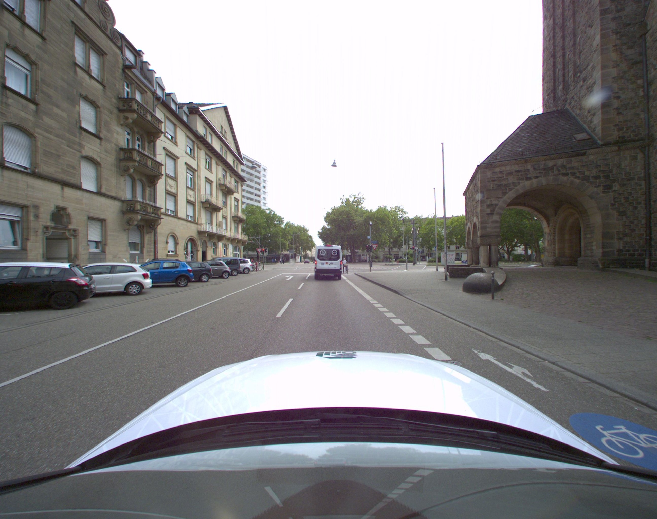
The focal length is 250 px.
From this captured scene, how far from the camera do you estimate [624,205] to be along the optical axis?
40.4 ft

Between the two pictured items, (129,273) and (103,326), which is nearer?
(103,326)

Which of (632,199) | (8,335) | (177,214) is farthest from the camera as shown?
(177,214)

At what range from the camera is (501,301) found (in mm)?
7851

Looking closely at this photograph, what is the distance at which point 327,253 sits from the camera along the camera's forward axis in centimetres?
1755

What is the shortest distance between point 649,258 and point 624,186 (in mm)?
3664

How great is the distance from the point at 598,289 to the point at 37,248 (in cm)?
2420

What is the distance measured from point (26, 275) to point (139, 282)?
375 centimetres

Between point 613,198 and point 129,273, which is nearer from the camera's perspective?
point 129,273

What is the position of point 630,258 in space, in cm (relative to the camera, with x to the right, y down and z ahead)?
(1475, 3, 1221)

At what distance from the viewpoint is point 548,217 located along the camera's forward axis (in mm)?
18253

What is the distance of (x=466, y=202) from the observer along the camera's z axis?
67.8 ft

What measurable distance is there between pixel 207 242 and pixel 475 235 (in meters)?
28.8

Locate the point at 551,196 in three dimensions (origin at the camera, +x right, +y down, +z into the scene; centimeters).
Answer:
(1397, -393, 1576)

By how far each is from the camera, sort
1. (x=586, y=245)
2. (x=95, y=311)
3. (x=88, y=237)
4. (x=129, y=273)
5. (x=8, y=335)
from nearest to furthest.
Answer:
(x=8, y=335), (x=95, y=311), (x=129, y=273), (x=586, y=245), (x=88, y=237)

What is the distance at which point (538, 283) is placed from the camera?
10.2m

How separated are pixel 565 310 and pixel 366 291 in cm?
670

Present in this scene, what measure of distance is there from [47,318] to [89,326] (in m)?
2.16

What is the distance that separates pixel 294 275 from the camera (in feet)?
79.2

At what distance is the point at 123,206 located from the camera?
1758 centimetres

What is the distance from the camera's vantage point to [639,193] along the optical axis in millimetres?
12131

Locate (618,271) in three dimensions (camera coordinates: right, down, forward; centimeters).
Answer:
(1341, 63, 1155)

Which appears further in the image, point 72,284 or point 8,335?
point 72,284
